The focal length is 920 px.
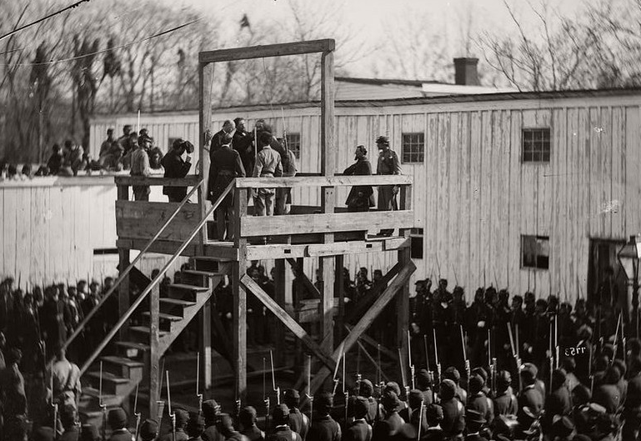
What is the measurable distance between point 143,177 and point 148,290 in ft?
8.80

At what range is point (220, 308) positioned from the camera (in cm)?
1831

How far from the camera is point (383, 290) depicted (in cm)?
1639

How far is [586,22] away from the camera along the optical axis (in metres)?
14.6

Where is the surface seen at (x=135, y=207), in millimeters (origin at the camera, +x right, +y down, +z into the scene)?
(-3048, -220, 15079)

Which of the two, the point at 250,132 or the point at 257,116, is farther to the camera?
the point at 257,116

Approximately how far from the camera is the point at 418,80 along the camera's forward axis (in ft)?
63.1

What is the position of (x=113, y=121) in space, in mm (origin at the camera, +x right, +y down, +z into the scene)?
(-4623, -2218, 20473)

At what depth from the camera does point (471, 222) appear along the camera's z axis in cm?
1780

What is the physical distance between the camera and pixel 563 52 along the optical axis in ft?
51.3

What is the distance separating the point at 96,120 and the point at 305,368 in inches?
321

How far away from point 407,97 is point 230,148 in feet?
20.5

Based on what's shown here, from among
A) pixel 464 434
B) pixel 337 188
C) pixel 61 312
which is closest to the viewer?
pixel 464 434

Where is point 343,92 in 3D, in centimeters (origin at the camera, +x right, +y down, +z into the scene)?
(55, -303, 2177)

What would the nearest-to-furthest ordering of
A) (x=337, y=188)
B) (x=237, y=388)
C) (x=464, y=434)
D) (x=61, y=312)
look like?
(x=464, y=434) → (x=237, y=388) → (x=61, y=312) → (x=337, y=188)

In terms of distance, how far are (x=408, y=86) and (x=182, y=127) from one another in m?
6.39

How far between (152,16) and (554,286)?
919 cm

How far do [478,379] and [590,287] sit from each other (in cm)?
540

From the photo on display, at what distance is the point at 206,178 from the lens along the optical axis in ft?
46.5

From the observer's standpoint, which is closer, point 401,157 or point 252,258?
point 252,258

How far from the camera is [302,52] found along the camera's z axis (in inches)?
538

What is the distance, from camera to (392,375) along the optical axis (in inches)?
655

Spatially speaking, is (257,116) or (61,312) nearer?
(61,312)
